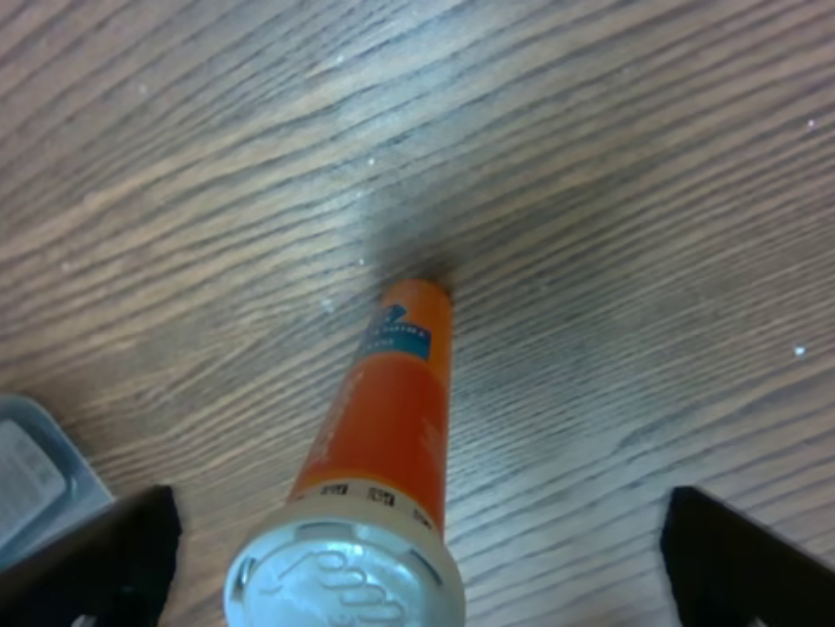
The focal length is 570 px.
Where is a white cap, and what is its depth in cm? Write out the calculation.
Location: (341, 565)
Opposite edges: (233, 562), (453, 562)
Apparent size = 453 − 233 = 220 px
Physical size ≈ 3.1 cm
Distance from the camera = focal length × physical size ÷ apparent size = 570 × 3.1 ÷ 220 = 8.0 cm
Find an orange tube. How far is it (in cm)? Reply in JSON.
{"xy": [380, 444], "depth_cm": 9.9}
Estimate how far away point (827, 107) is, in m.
0.18
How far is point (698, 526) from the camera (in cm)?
8.2
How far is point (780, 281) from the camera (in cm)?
19.4
